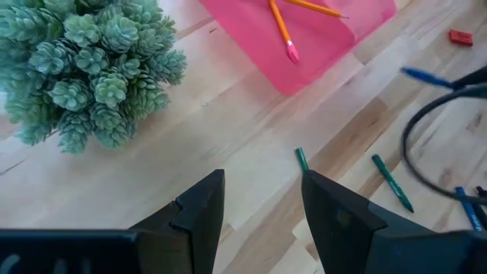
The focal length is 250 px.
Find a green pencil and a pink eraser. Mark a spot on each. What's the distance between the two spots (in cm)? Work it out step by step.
Green pencil: at (376, 158), depth ≈ 32.9 cm
Pink eraser: at (291, 48), depth ≈ 33.7 cm
Gap in the image plane ≈ 18.8 cm
Depth gap = 33.7 − 32.9 = 0.8 cm
Distance = √(gap in the image plane² + depth gap²) = √(18.8² + 0.8²) = 18.8 cm
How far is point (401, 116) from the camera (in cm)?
36.0
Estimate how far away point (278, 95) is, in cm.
32.4
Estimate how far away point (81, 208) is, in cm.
24.2
